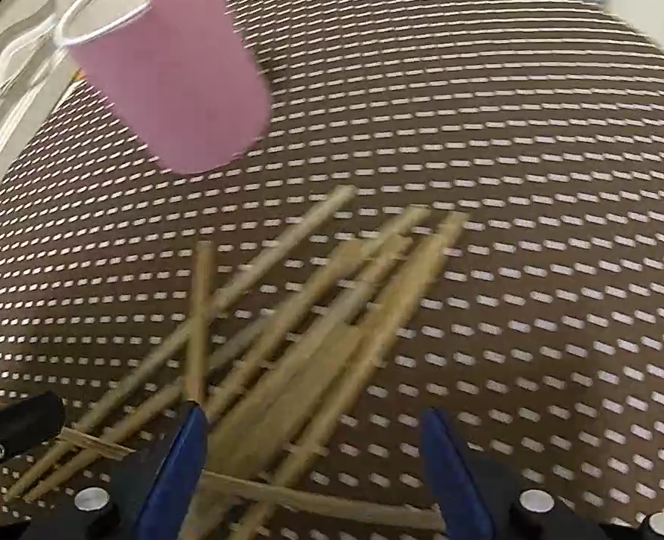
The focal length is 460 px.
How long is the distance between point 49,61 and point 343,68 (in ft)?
1.981

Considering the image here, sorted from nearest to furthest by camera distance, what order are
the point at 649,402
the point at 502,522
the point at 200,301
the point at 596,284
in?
1. the point at 502,522
2. the point at 649,402
3. the point at 596,284
4. the point at 200,301

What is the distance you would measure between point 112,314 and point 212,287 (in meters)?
0.056

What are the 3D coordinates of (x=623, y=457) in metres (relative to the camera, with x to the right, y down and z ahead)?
(0.107, 0.066, 0.132)

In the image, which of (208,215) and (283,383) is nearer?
(283,383)

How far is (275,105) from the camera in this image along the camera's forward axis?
0.793 feet

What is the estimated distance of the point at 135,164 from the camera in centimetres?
24.9

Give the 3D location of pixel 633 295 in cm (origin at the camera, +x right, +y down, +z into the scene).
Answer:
(12.3, 0.9, 15.6)

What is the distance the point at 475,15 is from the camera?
24.8cm

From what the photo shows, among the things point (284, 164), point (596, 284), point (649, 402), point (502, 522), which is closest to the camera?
point (502, 522)

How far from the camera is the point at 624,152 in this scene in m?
0.185

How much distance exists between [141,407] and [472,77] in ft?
0.759

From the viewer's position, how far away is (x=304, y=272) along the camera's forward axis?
19.1cm

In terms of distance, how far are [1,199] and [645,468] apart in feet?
1.371

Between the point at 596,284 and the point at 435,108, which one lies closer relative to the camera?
the point at 596,284

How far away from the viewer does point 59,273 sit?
226mm

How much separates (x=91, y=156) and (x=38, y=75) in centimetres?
47.9

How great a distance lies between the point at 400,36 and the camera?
0.821 feet

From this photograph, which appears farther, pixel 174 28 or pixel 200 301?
pixel 200 301

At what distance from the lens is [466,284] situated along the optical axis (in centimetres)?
17.5

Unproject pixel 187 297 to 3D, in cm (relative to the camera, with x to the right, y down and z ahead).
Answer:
(-6.5, 1.2, 20.0)

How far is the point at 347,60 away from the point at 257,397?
191 millimetres

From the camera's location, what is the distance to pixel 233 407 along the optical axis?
174 mm
